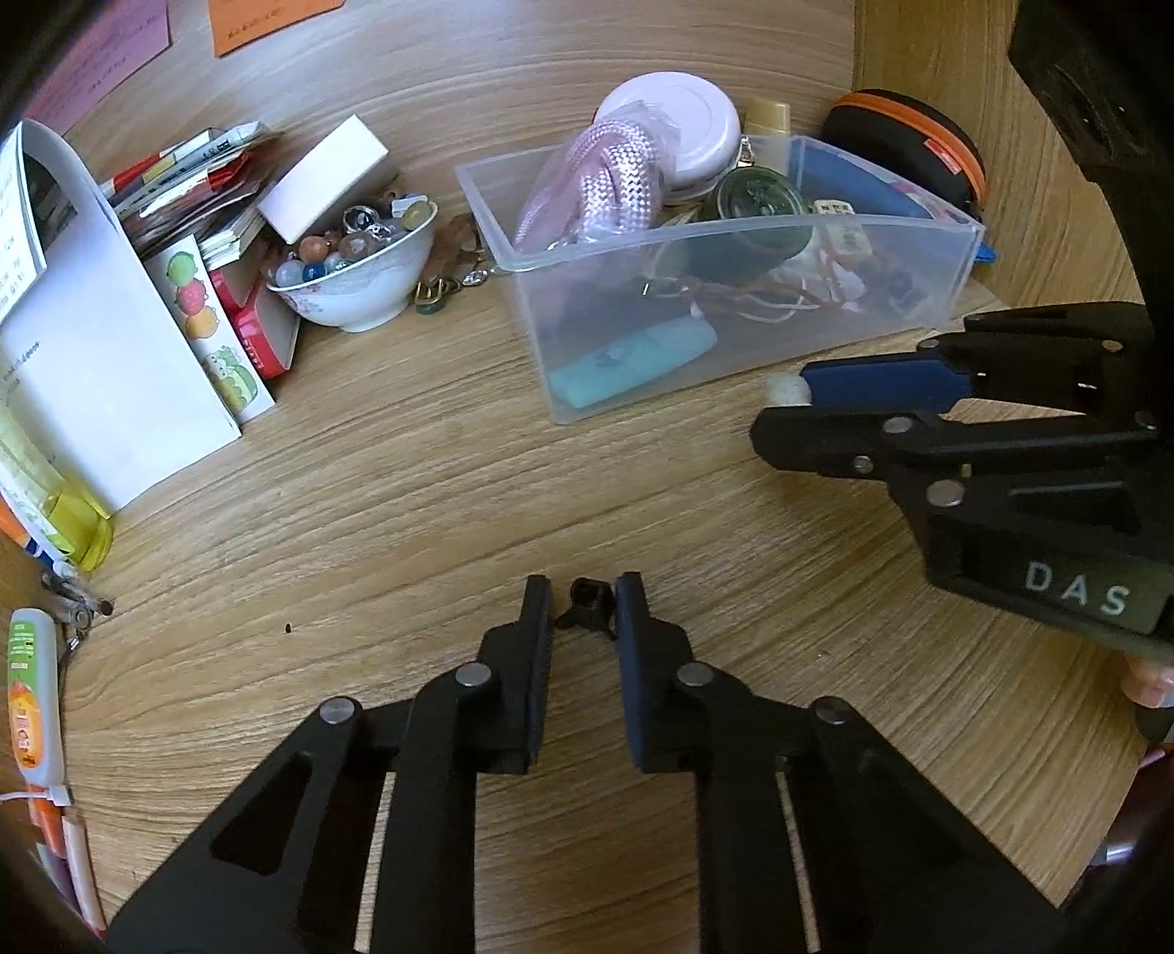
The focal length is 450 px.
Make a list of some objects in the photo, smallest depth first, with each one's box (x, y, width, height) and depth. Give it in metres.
pink braided cord: [514, 119, 149, 134], 0.114 m
clear plastic bin: [456, 136, 528, 287], 0.141 m
teal plastic object: [547, 314, 171, 95], 0.159 m
white box: [259, 115, 135, 129], 0.163 m
white ceramic bowl: [268, 203, 170, 129], 0.199 m

